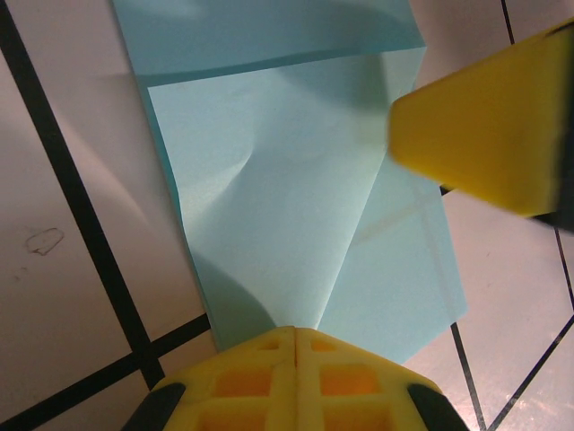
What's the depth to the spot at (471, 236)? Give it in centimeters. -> 14.4 centimeters
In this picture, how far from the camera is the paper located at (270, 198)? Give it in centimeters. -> 9.5 centimeters
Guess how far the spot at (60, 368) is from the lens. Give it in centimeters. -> 6.9 centimeters
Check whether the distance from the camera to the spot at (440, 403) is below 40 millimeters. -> No
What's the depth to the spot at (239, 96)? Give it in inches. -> 3.6 inches
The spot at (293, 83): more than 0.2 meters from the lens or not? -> No
